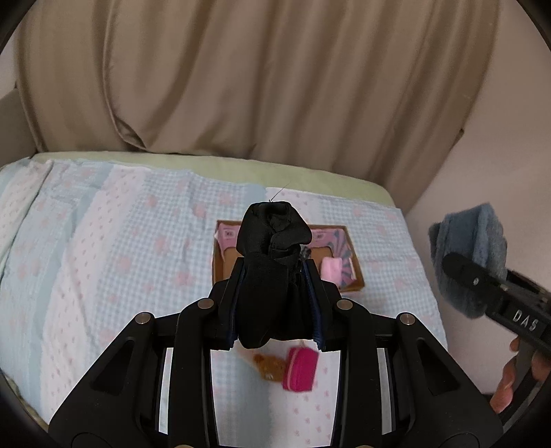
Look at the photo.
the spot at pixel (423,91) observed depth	55.5 centimeters.
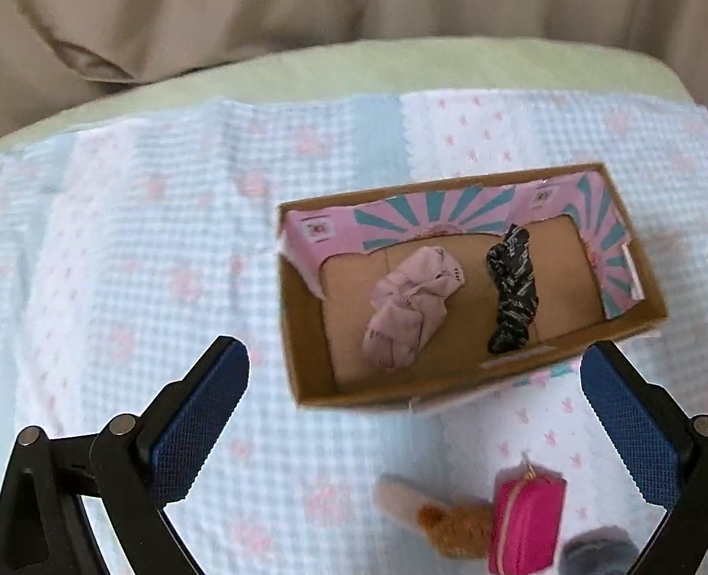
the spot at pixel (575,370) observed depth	37.8 centimeters.
